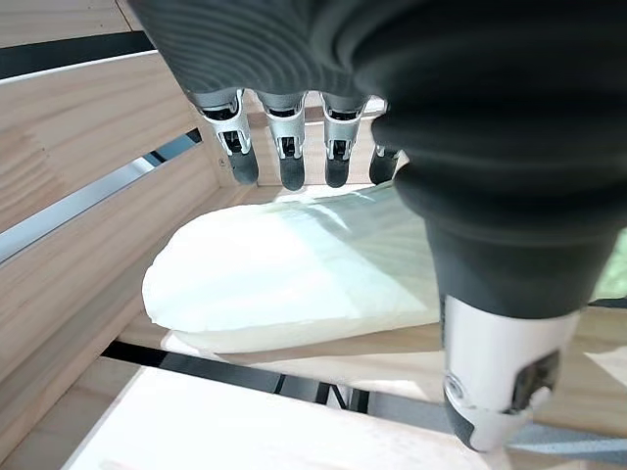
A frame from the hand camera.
Identify the one closer to the camera: the surface at (316, 319) or the surface at (131, 328).
=> The surface at (316, 319)
Compare the surface at (275, 58) with the surface at (346, 250): which one is closer to the camera?
=> The surface at (275, 58)
Which is nearer to us in this shot, the surface at (360, 210) or the surface at (89, 409)?
=> The surface at (360, 210)
How far does the surface at (263, 436) lie from the point of view of this shot in mm? A rough figure will do.
=> 140 millimeters
